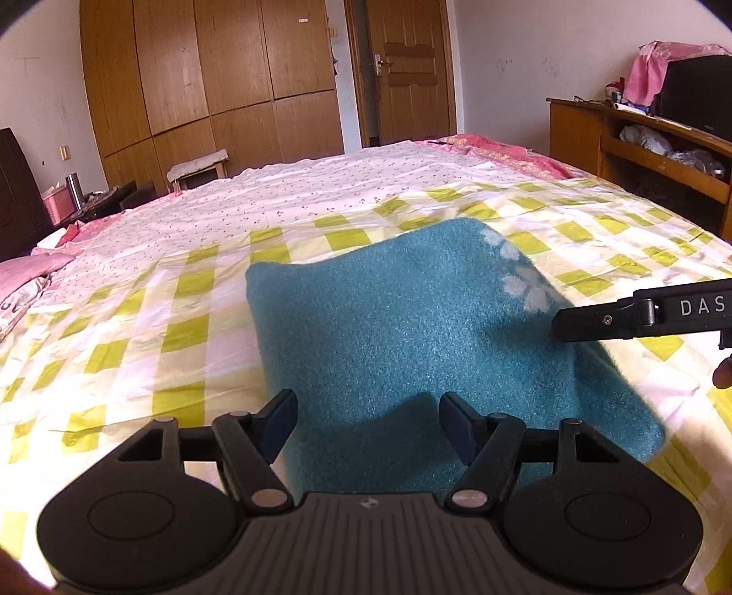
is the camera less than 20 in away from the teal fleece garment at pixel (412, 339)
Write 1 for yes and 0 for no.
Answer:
1
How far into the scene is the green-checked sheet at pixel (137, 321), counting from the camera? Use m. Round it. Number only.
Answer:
0.36
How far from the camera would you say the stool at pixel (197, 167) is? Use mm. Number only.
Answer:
1642
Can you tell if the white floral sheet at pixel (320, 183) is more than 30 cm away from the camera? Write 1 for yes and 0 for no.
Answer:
1
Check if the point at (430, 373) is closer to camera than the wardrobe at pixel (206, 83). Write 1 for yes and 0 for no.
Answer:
1
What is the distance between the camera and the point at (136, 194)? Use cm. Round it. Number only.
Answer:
123
